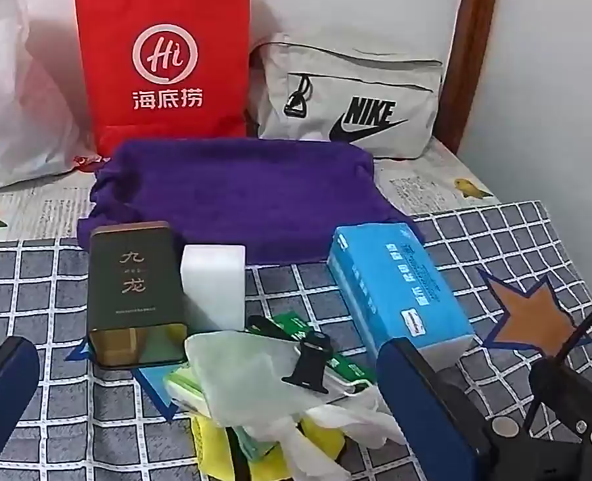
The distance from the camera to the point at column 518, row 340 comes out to 398 mm.
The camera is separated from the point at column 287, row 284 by 418 mm.
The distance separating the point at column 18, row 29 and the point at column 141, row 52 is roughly 166 mm.
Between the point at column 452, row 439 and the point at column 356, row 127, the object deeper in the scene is the point at column 356, row 127.
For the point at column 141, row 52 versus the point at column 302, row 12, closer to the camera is the point at column 141, row 52.
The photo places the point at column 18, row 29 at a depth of 330 mm.
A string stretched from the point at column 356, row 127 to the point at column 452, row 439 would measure 566 mm.
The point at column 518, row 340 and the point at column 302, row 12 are 598 mm apart.
